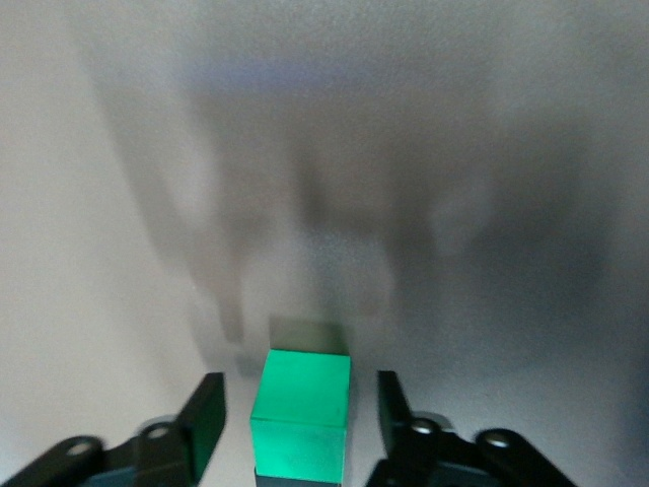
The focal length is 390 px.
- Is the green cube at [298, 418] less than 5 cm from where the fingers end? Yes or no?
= Yes.
